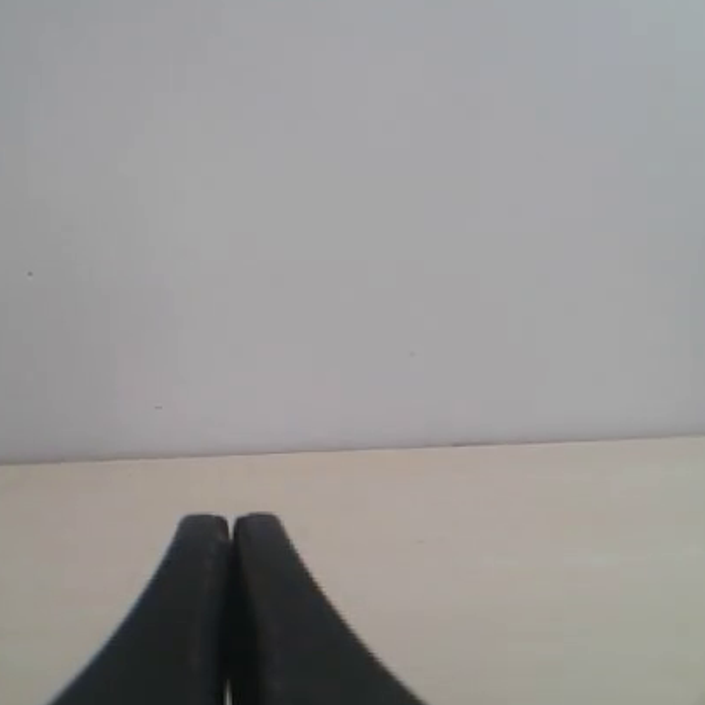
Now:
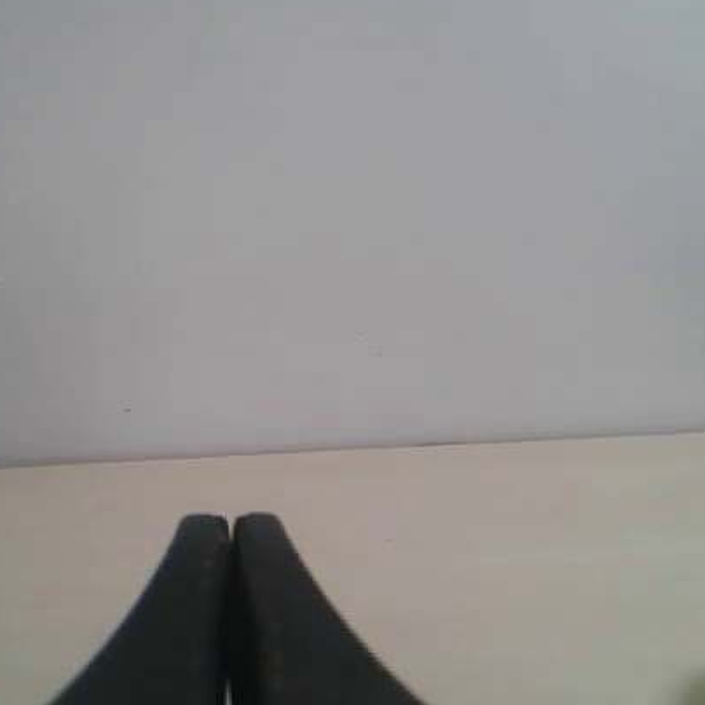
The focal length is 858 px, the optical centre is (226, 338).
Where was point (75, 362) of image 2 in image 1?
[96, 358]
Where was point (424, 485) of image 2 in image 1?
[448, 487]
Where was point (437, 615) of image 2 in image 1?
[461, 619]
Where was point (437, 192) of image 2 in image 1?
[463, 189]
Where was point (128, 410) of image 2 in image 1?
[148, 408]
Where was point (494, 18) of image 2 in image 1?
[524, 11]
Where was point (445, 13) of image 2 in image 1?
[474, 6]
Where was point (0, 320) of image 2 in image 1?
[21, 316]
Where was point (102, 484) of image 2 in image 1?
[121, 481]
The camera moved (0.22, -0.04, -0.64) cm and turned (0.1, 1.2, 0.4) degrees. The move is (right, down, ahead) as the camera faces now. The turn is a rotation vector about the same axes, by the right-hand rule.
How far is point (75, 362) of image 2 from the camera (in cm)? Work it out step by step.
Same point in image 1: (96, 358)
Lens distortion: small
Without the rotation = (96, 358) rotated by (-0.1, -1.2, -0.4) degrees = (78, 361)
Shift in x = 78 - 75 = 3 px, too small to triangulate
Estimated depth ≈ 71.1 cm
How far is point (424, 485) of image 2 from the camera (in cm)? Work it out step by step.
Same point in image 1: (448, 487)
Lens distortion: small
Without the rotation = (448, 487) rotated by (-0.1, -1.2, -0.4) degrees = (430, 486)
Shift in x = 430 - 424 = 6 px, too small to triangulate
Estimated depth ≈ 65.5 cm
